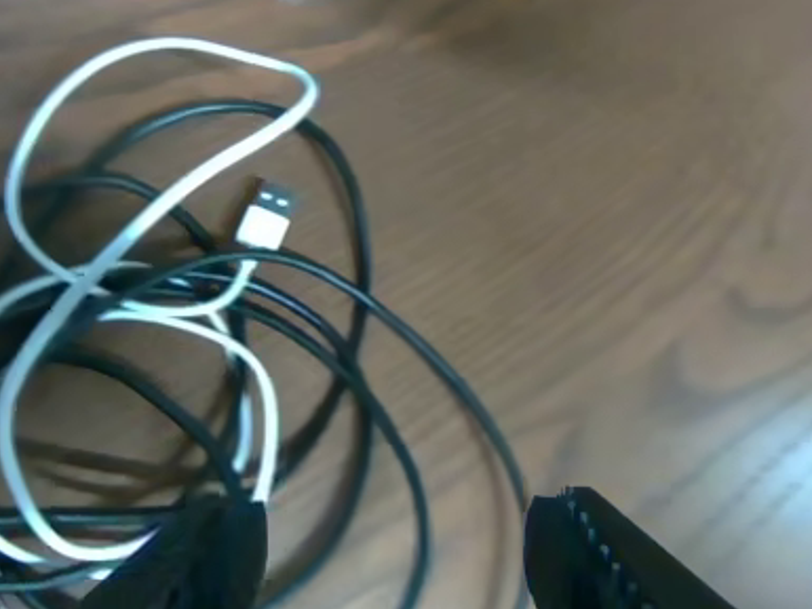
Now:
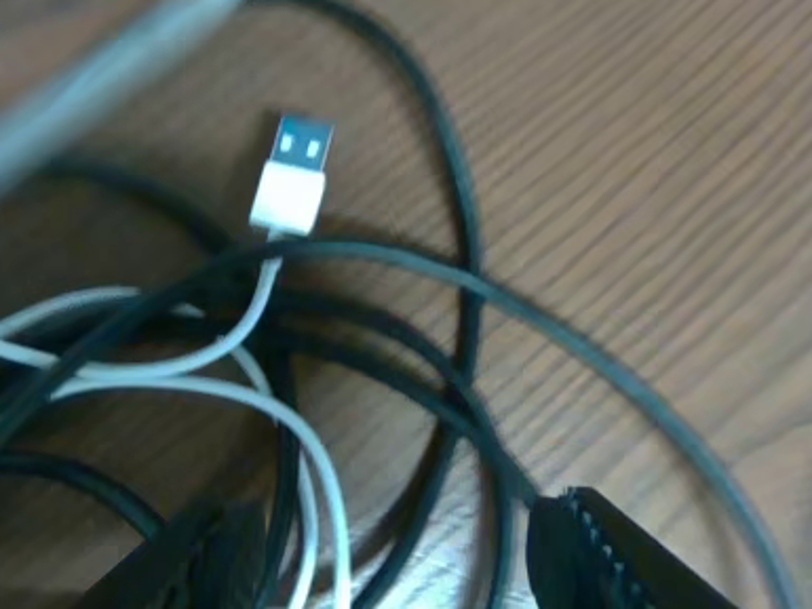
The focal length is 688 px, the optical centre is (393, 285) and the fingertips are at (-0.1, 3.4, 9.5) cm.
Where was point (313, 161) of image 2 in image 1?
[283, 209]
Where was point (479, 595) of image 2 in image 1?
[343, 498]
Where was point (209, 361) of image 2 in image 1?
[200, 314]
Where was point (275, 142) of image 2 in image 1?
[258, 194]
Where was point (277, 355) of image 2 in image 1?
[238, 320]
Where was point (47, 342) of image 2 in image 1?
[101, 284]
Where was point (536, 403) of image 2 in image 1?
[394, 381]
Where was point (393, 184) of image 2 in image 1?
[323, 236]
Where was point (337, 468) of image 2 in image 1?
[276, 393]
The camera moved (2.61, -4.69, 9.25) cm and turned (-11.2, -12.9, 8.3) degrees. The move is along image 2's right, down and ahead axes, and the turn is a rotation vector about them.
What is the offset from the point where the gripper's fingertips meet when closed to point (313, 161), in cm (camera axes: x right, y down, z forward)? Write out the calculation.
In image 1: (283, 209)
Lens distortion: small
With the camera's turn undone = (283, 209) rotated by (11.2, 12.9, -8.3) degrees = (418, 76)
Parallax in x = 418 - 313 = 105 px
Pixels from centre = 418 - 393 = 25 px
Depth = (focal length * move right - pixels from centre * move ahead) / parallax = (688 * 2.61 - 25 * 9.25) / 105 = (1795.68 - 231.25) / 105 = 1564.43 / 105 = 14.9 cm
Right of the camera = (x - centre x) * depth / focal length = (313 - 393) * 14.9 / 688 = -1.7 cm
Down from the camera = (y - centre y) * depth / focal length = (161 - 285) * 14.9 / 688 = -2.7 cm
From the fingertips = (right, down, depth) - fingertips = (-1.7, -2.7, 14.9) - (-0.1, 3.4, 9.5) = (-1.6, -6.1, 5.4) cm
Between the fingers? no
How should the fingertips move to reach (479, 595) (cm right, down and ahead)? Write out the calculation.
In image 1: (343, 498)
Lens distortion: small
With the camera's turn undone = (343, 498) rotated by (11.2, 12.9, -8.3) degrees = (519, 353)
Parallax in y = 353 - 595 = -242 px
Pixels from centre = 353 - 285 = 68 px
Depth = (focal length * move down - pixels from centre * move ahead) / parallax = (688 * (-4.69) - 68 * 9.25) / (-242) = (-3226.72 - 629) / (-242) = -3855.72 / (-242) = 15.9 cm
Right of the camera = (x - centre x) * depth / focal length = (479 - 393) * 15.9 / 688 = 2.0 cm
Down from the camera = (y - centre y) * depth / focal length = (595 - 285) * 15.9 / 688 = 7.2 cm
From the fingertips = (right, down, depth) - fingertips = (2.0, 7.2, 15.9) - (-0.1, 3.4, 9.5) = (2.1, 3.8, 6.4) cm
Between the fingers? no
